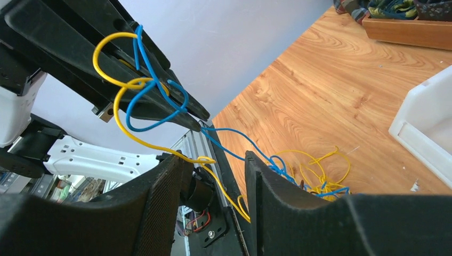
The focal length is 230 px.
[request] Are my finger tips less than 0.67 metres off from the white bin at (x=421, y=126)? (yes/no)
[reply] yes
